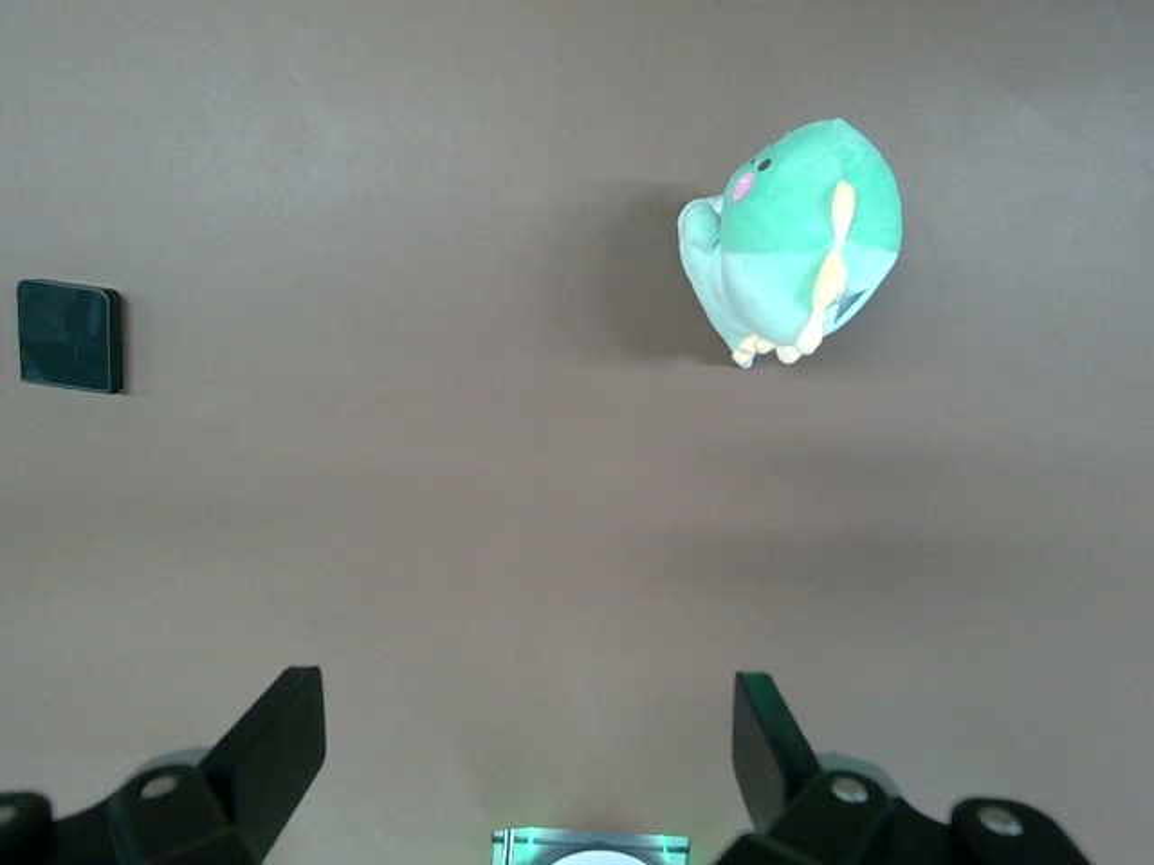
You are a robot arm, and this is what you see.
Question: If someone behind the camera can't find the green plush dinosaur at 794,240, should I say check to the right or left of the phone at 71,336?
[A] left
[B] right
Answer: [B]

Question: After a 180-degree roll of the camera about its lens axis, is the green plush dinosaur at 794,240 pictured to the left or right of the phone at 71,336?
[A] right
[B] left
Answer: [B]

